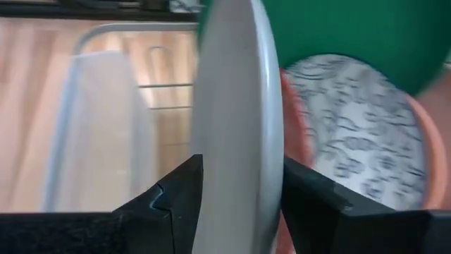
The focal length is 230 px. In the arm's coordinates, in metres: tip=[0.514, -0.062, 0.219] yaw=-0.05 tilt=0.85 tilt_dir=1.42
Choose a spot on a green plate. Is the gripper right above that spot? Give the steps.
Green plate: at (390, 32)
Where the gripper would land: (246, 164)
Gap right in the picture ≈ 0.143 m
Gap up in the picture ≈ 0.136 m
Picture right, in the arm's axes = (cos(yaw), sin(yaw)) = (cos(-0.05), sin(-0.05)) = (0.999, -0.050)
Picture up, in the arm's axes = (-sin(yaw), cos(yaw)) = (0.050, 0.999)
Move = gap right * picture right + gap up * picture up = 0.143 * (0.999, -0.050) + 0.136 * (0.050, 0.999) = (0.150, 0.129) m
New position = tip + move = (0.514, -0.062) + (0.150, 0.129) = (0.664, 0.067) m
Distance to move = sqrt(0.150^2 + 0.129^2) = 0.198 m
Lined up (within 0.02 m)? 0.198 >= 0.02, so no
